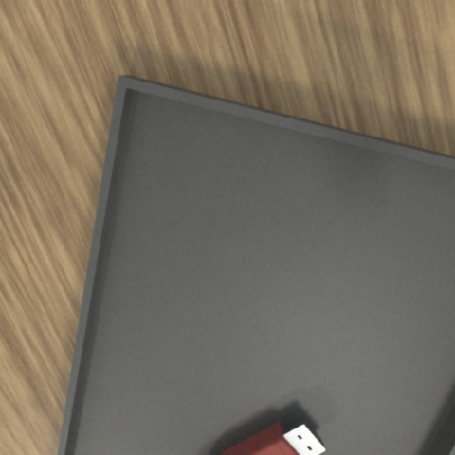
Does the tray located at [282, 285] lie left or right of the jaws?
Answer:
Pretty sure it's right.
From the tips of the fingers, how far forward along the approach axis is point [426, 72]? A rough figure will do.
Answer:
I'd say 6 cm.
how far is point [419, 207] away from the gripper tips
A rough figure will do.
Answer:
The fingertips are 9 cm from point [419, 207].
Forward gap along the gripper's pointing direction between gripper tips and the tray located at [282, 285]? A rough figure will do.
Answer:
Around 6 cm forward.
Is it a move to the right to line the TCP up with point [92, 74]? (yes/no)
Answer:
no
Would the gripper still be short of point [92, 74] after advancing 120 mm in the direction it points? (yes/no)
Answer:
no
